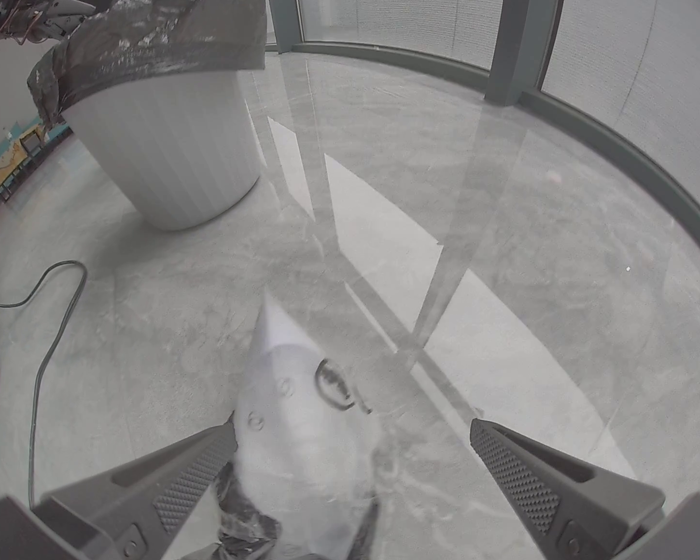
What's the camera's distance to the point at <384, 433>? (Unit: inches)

6.0

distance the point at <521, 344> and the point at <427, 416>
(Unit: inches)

3.9

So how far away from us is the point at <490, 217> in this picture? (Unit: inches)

10.0

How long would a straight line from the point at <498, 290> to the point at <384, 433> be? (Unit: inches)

6.1

